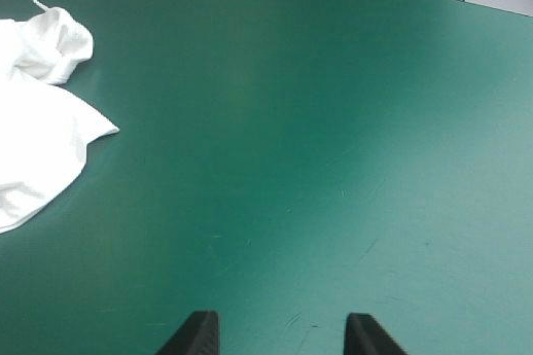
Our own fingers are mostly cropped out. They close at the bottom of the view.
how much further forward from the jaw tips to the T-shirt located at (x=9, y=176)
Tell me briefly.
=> Roughly 24.5 cm.
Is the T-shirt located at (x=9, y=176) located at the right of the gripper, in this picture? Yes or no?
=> no
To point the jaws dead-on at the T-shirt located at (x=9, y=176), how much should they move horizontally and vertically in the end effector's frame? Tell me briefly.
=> Shift 19.0 cm left and 3.0 cm down.
